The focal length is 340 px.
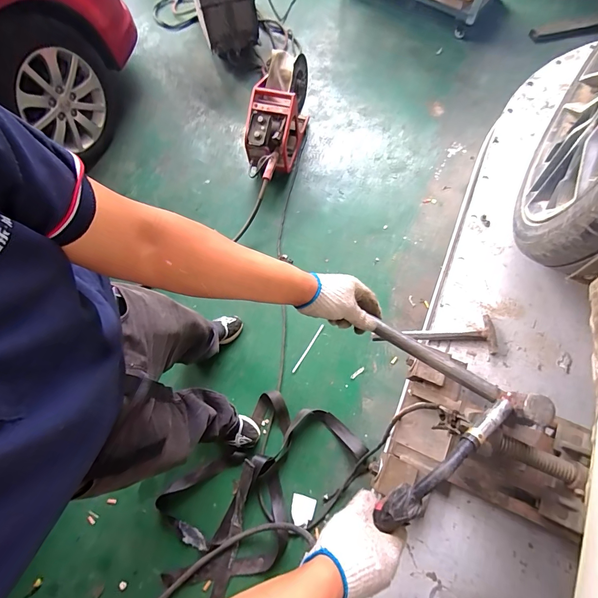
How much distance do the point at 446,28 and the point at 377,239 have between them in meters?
1.401

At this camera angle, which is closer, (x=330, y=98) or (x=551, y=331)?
(x=551, y=331)

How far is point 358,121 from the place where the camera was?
1799 mm

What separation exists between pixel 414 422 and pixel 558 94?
3.807 feet

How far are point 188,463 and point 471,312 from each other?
1.080 m

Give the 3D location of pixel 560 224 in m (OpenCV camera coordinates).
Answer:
(0.464, -0.132, 0.606)

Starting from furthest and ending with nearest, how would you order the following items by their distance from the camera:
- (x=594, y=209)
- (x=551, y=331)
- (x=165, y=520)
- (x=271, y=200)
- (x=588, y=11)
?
(x=588, y=11) > (x=271, y=200) > (x=165, y=520) > (x=551, y=331) > (x=594, y=209)

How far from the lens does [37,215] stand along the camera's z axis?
0.853 feet

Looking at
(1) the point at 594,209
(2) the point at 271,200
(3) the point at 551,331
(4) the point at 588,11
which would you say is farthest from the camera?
(4) the point at 588,11

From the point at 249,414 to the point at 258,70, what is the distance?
189.2cm

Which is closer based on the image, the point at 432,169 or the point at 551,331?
the point at 551,331

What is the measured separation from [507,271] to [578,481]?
1.852ft

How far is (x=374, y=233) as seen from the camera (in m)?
1.563

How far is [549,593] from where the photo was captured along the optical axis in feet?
2.254

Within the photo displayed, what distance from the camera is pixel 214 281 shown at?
44.2 cm

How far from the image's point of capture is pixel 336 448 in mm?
1283

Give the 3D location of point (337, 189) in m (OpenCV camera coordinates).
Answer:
(0.193, -0.544, 1.675)

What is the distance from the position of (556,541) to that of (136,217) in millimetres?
986

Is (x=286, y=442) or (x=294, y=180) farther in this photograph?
(x=294, y=180)

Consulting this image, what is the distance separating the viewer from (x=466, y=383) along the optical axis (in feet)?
1.773

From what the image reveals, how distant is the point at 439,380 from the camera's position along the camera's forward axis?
0.780 m

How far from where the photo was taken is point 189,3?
213.1 cm

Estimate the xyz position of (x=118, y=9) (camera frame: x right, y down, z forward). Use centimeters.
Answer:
(-92.0, -147.5, 169.5)
